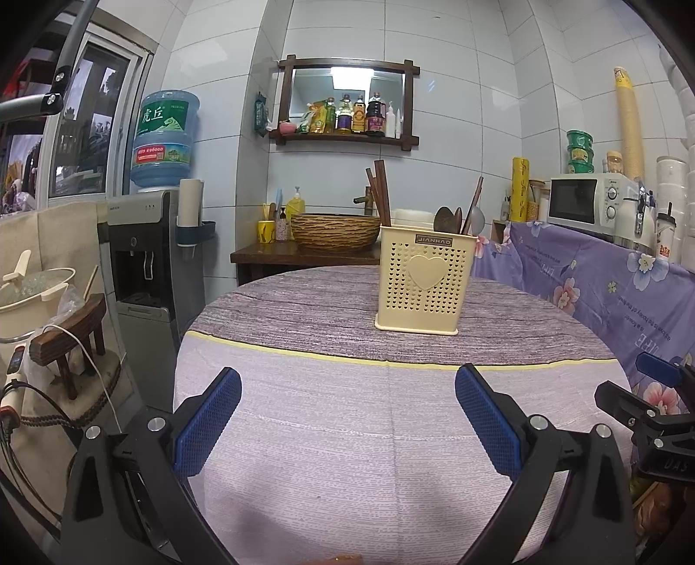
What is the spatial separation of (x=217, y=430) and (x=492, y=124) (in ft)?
5.78

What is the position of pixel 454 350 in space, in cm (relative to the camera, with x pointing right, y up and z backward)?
(14.8, -8.2, -34.5)

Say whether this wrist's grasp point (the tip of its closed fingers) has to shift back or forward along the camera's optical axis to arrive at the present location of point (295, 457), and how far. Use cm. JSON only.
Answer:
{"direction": "forward", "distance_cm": 4.4}

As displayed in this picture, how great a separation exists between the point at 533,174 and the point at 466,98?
586 millimetres

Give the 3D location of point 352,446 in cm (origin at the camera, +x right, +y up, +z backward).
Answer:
(0.4, -12.6, -19.1)

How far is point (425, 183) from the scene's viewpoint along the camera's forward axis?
4.293ft

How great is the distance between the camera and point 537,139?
104.7 centimetres

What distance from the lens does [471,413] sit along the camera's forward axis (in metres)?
0.09

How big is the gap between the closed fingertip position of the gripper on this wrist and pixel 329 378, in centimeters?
16.3

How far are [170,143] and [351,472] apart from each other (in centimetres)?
106.0

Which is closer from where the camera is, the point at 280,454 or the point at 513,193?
the point at 280,454

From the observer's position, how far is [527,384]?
0.26 m

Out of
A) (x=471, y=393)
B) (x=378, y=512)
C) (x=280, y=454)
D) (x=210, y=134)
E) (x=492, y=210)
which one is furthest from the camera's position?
(x=492, y=210)

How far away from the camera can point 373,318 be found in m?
0.44

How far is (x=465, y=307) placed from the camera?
1.675 ft

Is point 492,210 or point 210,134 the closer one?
point 210,134

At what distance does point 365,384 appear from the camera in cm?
27.4

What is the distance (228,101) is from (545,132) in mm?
1582

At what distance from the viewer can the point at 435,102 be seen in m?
1.16

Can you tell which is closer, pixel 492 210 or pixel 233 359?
pixel 233 359

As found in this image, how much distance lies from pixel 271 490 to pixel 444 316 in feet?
1.08

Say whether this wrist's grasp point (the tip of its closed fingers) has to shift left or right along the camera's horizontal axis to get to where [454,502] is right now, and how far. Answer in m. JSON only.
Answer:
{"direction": "right", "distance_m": 0.075}

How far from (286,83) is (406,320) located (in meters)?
1.44

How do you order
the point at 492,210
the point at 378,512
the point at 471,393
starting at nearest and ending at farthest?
1. the point at 471,393
2. the point at 378,512
3. the point at 492,210

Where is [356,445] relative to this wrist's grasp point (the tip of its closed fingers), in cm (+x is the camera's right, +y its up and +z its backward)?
(0.7, -9.1, -6.1)

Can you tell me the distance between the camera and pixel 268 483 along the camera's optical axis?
148mm

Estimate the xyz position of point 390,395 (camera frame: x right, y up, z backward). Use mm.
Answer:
(43, -106, -257)
